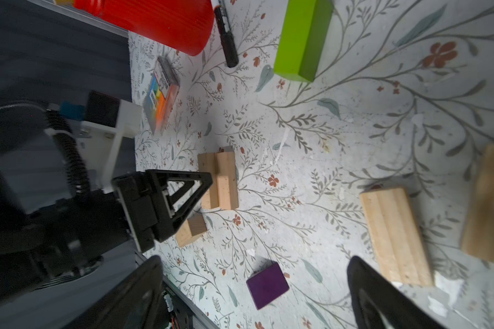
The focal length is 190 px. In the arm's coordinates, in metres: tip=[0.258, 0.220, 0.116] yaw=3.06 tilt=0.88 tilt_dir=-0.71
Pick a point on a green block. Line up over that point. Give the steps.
Green block: at (308, 16)
Where the gripper would land: (334, 218)
Gap right in the image ≈ -0.008 m
Gap up in the image ≈ 0.160 m
Image right, in the arm's axes = (cos(yaw), sin(yaw)) = (cos(3.06), sin(3.06)) = (-0.997, 0.082)
Image up, in the arm's axes = (-sin(yaw), cos(yaw)) = (-0.082, -0.997)
Move = gap right · image right + gap up · image up = -0.008 · (-0.997, 0.082) + 0.160 · (-0.082, -0.997) = (-0.005, -0.160) m
Goal = tip + move = (0.258, 0.220) + (-0.005, -0.160) = (0.253, 0.060) m
Distance to move = √((-0.005)² + (-0.160)²) = 0.160 m
Lined up to begin with (within 0.02 m)? 0.160 ≥ 0.02, so no
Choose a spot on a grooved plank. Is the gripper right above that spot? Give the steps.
Grooved plank: at (205, 158)
Where the gripper would land: (334, 218)
Gap right in the image ≈ -0.169 m
Gap up in the image ≈ 0.052 m
Image right, in the arm's axes = (cos(yaw), sin(yaw)) = (cos(3.06), sin(3.06)) = (-0.997, 0.082)
Image up, in the arm's axes = (-sin(yaw), cos(yaw)) = (-0.082, -0.997)
Move = gap right · image right + gap up · image up = -0.169 · (-0.997, 0.082) + 0.052 · (-0.082, -0.997) = (0.164, -0.066) m
Goal = tip + move = (0.258, 0.220) + (0.164, -0.066) = (0.422, 0.154) m
Distance to move = √(0.164² + (-0.066)²) = 0.177 m
Lined up (within 0.02 m)? 0.177 ≥ 0.02, so no
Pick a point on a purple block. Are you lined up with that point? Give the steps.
Purple block: at (267, 285)
Where the gripper would land: (334, 218)
Gap right in the image ≈ -0.070 m
Gap up in the image ≈ -0.082 m
Image right, in the arm's axes = (cos(yaw), sin(yaw)) = (cos(3.06), sin(3.06)) = (-0.997, 0.082)
Image up, in the arm's axes = (-sin(yaw), cos(yaw)) = (-0.082, -0.997)
Move = gap right · image right + gap up · image up = -0.070 · (-0.997, 0.082) + (-0.082) · (-0.082, -0.997) = (0.077, 0.076) m
Goal = tip + move = (0.258, 0.220) + (0.077, 0.076) = (0.335, 0.296) m
Distance to move = √(0.077² + 0.076²) = 0.108 m
Lined up (within 0.02 m)? 0.108 ≥ 0.02, so no
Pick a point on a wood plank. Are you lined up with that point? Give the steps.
Wood plank: at (392, 226)
Where the gripper would land: (334, 218)
Gap right in the image ≈ 0.045 m
Gap up in the image ≈ 0.007 m (as if seen from straight overhead; perspective puts the point's pixel below the landing spot)
Image right, in the arm's axes = (cos(yaw), sin(yaw)) = (cos(3.06), sin(3.06)) = (-0.997, 0.082)
Image up, in the arm's axes = (-sin(yaw), cos(yaw)) = (-0.082, -0.997)
Move = gap right · image right + gap up · image up = 0.045 · (-0.997, 0.082) + 0.007 · (-0.082, -0.997) = (-0.045, -0.003) m
Goal = tip + move = (0.258, 0.220) + (-0.045, -0.003) = (0.213, 0.217) m
Distance to move = √((-0.045)² + (-0.003)²) = 0.045 m
Lined up (within 0.02 m)? 0.045 ≥ 0.02, so no
